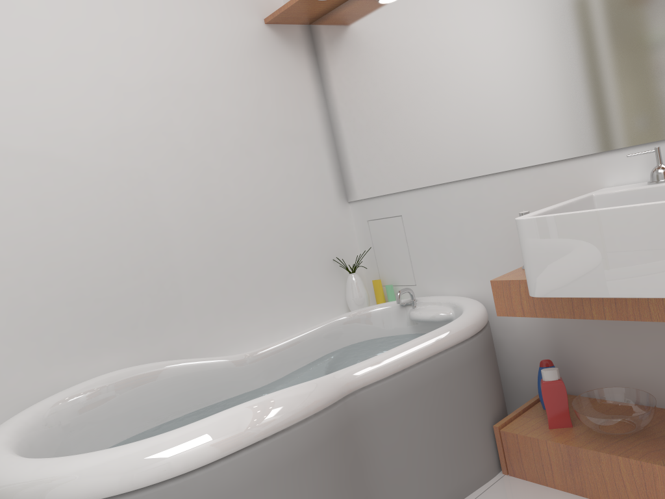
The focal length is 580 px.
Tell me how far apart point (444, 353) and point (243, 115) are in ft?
4.49

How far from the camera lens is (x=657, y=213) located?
128 centimetres

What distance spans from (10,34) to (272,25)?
3.68ft

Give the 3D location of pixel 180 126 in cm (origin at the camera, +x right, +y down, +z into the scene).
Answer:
(-62, -51, 237)

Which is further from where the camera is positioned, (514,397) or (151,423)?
(514,397)

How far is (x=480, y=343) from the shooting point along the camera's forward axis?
205 centimetres

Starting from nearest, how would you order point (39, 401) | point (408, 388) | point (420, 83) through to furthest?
point (408, 388) < point (39, 401) < point (420, 83)

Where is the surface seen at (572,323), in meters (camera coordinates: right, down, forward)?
(0.88, 0.27, 2.11)

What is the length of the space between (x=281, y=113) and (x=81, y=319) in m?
1.26

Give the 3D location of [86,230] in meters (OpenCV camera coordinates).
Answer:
(-0.90, -0.07, 2.12)

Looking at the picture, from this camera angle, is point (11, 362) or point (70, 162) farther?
point (70, 162)

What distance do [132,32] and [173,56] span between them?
0.18 m

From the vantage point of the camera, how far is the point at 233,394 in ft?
7.12

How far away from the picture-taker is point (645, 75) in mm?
1725

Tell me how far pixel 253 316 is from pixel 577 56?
1.60 meters

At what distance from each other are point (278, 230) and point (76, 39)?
1.10 metres

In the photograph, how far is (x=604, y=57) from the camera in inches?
70.9

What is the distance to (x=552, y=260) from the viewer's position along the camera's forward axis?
59.0 inches

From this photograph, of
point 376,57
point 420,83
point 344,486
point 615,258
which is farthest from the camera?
point 376,57

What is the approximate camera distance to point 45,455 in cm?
170

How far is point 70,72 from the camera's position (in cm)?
211

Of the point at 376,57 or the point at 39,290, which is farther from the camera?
the point at 376,57

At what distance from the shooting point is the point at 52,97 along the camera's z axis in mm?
2069
